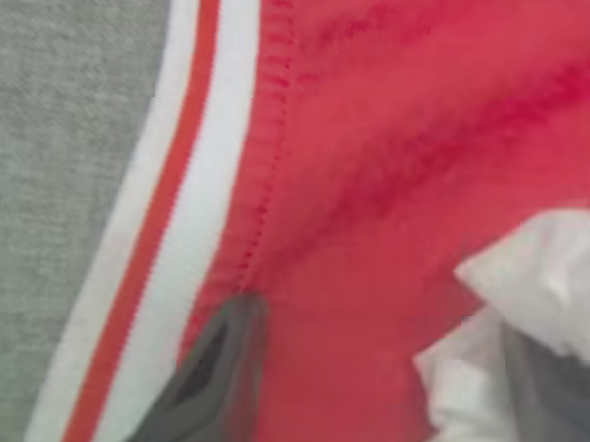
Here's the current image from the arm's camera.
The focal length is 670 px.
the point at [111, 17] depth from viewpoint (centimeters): 12.6
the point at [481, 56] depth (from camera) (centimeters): 13.1
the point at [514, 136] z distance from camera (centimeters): 12.8
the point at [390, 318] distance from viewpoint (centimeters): 11.0
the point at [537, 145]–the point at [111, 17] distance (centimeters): 8.2
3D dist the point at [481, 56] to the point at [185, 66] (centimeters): 5.6
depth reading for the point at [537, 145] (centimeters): 12.9
